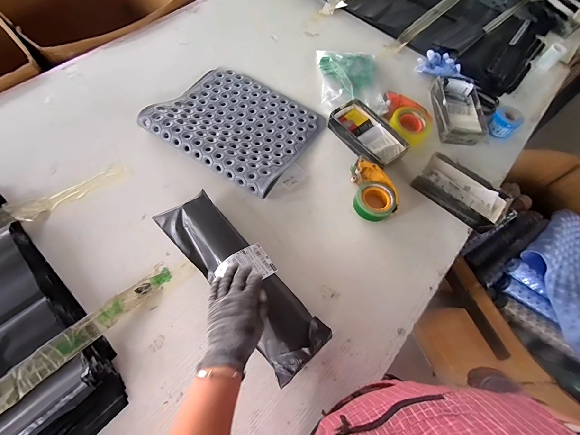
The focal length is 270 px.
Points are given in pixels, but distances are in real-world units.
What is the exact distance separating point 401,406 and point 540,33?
5.290ft

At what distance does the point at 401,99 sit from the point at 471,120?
218 mm

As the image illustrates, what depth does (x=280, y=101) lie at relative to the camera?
0.82 metres

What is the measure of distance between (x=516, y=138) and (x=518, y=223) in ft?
1.75

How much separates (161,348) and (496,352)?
0.80 metres

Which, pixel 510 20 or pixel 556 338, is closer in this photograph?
pixel 556 338

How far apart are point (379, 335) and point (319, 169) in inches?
16.84

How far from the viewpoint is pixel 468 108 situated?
834mm

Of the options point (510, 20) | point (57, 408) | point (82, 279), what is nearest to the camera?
point (57, 408)

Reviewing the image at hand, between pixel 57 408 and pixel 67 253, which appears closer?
pixel 57 408

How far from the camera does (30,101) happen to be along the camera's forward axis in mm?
764

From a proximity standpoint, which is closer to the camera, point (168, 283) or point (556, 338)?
point (168, 283)

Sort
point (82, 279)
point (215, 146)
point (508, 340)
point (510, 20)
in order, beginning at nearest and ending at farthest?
1. point (82, 279)
2. point (215, 146)
3. point (508, 340)
4. point (510, 20)

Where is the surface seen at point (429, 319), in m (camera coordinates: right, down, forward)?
(0.547, 0.400, 1.044)

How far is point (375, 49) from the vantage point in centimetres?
98.4

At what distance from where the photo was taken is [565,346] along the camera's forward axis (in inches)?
33.18

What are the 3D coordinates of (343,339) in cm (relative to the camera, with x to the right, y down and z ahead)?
(10.9, 25.0, 54.3)

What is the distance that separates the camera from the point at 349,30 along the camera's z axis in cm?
101.8

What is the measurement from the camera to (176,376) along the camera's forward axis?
0.50 m

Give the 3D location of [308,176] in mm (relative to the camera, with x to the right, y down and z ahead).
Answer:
(49, -108, 709)

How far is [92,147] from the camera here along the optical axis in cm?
73.1

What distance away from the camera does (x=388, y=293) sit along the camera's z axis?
1.959 feet

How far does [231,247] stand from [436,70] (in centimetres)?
92.1
